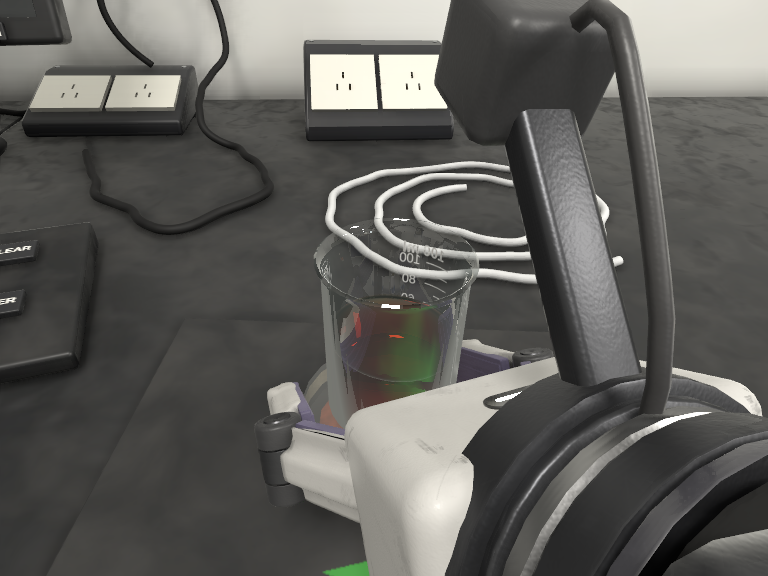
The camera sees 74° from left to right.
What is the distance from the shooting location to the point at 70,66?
0.62 metres

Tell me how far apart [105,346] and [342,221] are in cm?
20.5

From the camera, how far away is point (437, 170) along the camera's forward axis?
0.51m

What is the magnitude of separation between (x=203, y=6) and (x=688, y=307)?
63.3 cm

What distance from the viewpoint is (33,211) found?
1.412ft

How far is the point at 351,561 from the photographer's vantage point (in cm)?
20.2

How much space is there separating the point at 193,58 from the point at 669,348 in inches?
28.71

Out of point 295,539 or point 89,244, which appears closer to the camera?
point 295,539

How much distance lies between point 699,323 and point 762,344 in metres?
0.04

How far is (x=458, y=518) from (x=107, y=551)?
19.2 centimetres

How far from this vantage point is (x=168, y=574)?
0.20m

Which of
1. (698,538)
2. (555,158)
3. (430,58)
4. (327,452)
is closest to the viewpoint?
(698,538)

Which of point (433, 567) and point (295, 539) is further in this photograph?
point (295, 539)

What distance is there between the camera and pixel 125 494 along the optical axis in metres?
0.22

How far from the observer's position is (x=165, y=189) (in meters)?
0.47

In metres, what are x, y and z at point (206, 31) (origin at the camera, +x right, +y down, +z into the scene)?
(-0.227, -0.328, 0.647)

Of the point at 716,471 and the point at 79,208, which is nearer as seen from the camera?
the point at 716,471

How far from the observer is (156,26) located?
63.8 centimetres

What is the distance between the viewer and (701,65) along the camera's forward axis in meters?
0.74

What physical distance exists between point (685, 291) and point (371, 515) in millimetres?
341

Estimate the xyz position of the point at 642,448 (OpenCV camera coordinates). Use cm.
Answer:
(3.3, 2.1, 6.5)

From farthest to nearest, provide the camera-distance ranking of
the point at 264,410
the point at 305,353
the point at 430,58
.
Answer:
the point at 430,58, the point at 305,353, the point at 264,410

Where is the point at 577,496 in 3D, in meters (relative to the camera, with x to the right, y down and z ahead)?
(0.025, 0.026, 0.064)
